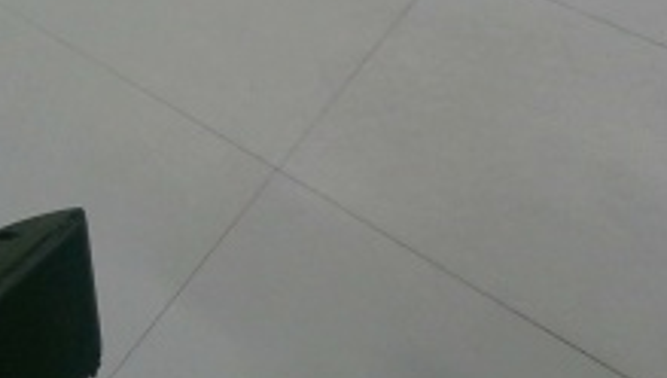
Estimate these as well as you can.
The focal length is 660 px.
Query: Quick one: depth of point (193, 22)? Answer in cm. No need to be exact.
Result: 22
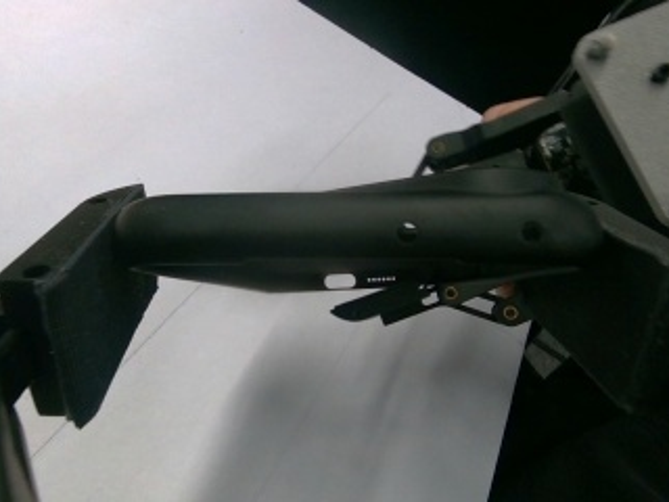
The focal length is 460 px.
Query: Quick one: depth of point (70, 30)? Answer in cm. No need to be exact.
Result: 35
